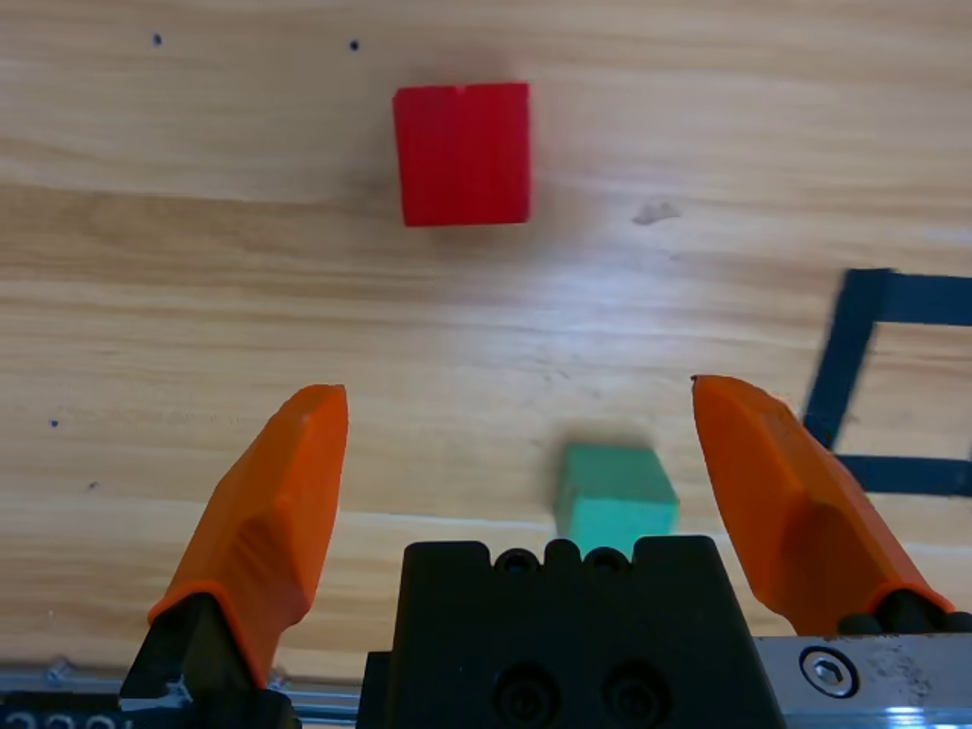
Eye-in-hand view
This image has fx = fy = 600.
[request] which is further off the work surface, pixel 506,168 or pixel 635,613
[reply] Pixel 635,613 is higher.
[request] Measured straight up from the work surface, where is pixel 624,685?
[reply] It's 183 mm up.
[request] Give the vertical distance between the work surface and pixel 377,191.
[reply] It's 0 mm up.
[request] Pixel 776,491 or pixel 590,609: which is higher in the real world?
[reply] It's pixel 590,609.
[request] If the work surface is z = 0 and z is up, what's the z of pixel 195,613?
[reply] Its height is 169 mm.
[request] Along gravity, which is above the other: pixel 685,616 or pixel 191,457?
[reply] Pixel 685,616 is higher.
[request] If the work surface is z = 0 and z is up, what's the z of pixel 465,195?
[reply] It's 41 mm up.
